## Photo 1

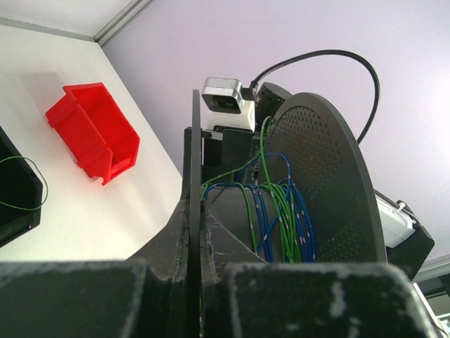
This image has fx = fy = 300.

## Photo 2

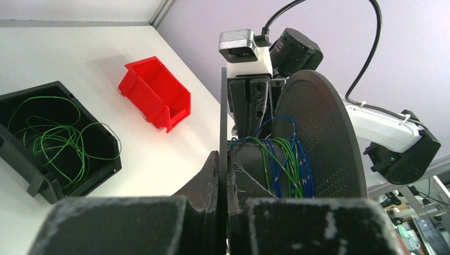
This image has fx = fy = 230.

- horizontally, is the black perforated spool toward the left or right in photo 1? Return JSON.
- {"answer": "right"}
